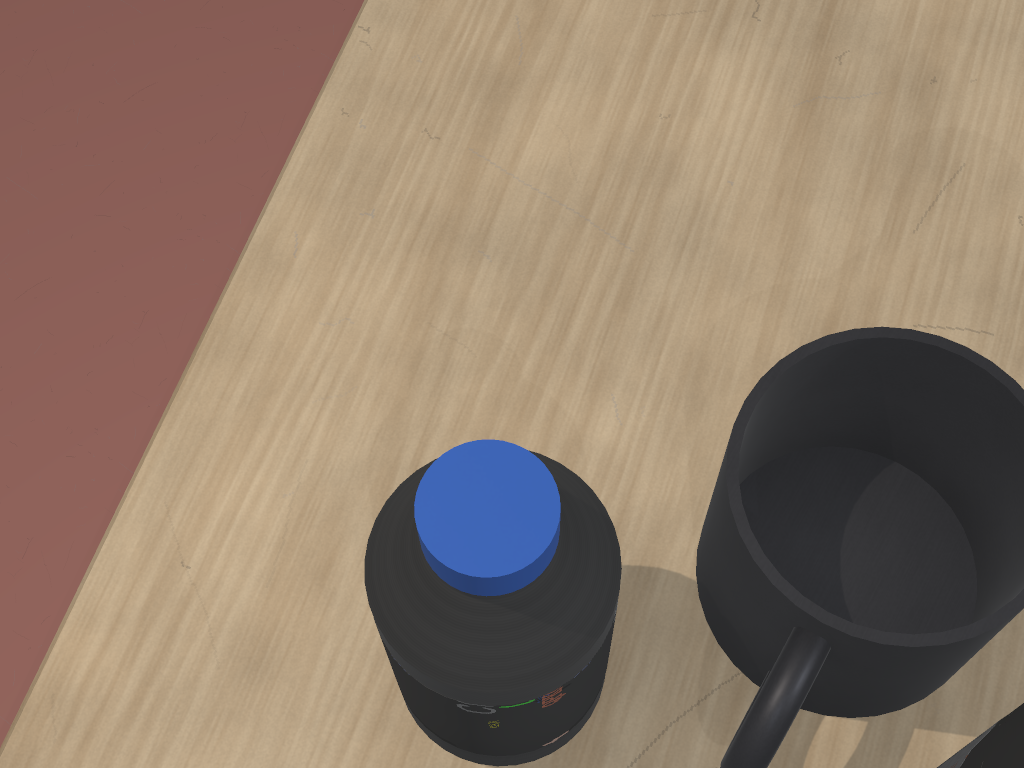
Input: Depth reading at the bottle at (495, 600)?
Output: 314 mm
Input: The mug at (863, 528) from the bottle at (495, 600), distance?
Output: 157 mm
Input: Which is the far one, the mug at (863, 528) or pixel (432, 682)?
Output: the mug at (863, 528)
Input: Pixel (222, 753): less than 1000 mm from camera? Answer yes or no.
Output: yes
